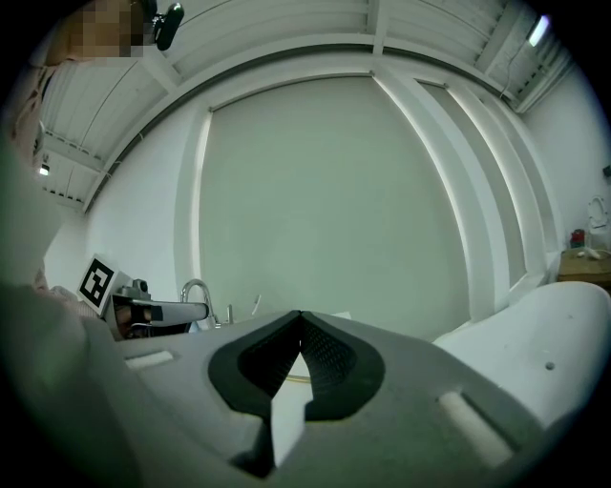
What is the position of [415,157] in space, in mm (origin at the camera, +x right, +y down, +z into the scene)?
(652, -510, 657)

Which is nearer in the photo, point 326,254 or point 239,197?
point 326,254

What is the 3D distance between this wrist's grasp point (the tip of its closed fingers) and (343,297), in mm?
573

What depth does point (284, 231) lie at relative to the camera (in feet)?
2.283

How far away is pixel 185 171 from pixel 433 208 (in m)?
1.486

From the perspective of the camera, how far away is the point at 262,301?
2.132ft

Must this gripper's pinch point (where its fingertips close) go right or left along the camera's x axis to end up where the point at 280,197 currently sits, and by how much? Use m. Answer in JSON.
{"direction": "left", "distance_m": 0.125}

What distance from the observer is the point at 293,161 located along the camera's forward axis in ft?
2.450

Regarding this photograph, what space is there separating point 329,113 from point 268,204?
756mm

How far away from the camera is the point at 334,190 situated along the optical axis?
0.694m

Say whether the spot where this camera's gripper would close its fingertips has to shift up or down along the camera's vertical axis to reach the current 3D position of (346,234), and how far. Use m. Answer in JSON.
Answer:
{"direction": "up", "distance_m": 0.093}

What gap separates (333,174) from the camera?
70.6cm

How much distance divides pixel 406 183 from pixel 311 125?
67.2cm

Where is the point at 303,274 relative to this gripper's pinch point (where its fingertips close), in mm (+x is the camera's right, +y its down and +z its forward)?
(-4, 87, 545)

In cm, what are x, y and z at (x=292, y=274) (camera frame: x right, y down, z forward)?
(-6.0, 14.6, 65.5)

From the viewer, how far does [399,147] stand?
2.223 ft

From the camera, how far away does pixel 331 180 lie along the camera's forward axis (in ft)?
2.304

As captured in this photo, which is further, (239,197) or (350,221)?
(239,197)

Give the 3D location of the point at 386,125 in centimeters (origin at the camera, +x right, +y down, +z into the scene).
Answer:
(52.2, -76.8, 70.7)

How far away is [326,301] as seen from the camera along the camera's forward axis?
24.49 inches

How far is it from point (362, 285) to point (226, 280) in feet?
2.215

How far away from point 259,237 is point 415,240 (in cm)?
78.1

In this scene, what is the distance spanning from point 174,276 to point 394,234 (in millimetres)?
1109

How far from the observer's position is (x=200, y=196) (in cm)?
81.0

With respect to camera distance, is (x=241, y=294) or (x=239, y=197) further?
(x=239, y=197)
